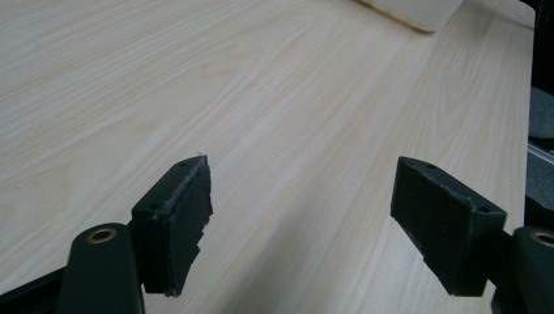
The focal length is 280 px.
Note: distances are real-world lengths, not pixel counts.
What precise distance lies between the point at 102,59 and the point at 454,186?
24.2 cm

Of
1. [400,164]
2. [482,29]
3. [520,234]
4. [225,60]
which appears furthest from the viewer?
[482,29]

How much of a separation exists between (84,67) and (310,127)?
17.2 cm

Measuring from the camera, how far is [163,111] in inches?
7.70

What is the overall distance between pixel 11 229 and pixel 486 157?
0.311 meters

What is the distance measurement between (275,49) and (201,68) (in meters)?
0.071

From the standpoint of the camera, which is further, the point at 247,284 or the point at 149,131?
the point at 149,131

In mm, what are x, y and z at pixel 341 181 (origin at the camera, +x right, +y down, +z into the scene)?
(42, 16, 187)

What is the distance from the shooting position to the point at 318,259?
15.5 cm

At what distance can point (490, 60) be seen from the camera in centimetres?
31.3

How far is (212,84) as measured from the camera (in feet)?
0.718

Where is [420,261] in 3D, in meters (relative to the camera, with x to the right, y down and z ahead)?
(0.083, 0.060, 0.164)

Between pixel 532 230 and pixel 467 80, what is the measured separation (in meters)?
0.270

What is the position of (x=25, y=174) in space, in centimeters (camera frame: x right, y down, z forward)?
(-13.8, 1.0, 15.5)

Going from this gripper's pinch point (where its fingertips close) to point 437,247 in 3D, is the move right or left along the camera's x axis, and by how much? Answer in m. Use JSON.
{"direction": "right", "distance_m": 0.036}

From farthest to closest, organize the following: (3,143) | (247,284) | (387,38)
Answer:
(387,38) > (3,143) > (247,284)

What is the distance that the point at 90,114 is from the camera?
0.185 m

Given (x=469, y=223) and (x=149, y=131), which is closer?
(x=469, y=223)

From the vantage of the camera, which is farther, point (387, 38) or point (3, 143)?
point (387, 38)

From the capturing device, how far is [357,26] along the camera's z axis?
1.002 ft

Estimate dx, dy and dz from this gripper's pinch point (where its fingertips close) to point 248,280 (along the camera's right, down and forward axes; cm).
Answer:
(-2.4, 5.5, 2.9)

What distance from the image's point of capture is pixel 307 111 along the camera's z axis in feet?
0.718

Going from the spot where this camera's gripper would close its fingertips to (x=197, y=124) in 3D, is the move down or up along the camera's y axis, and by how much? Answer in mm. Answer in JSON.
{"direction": "up", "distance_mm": 30}

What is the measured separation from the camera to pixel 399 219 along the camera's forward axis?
0.325 ft

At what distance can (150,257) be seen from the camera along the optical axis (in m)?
0.067

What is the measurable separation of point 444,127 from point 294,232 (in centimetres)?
16.4

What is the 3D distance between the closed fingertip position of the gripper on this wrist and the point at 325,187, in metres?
0.073
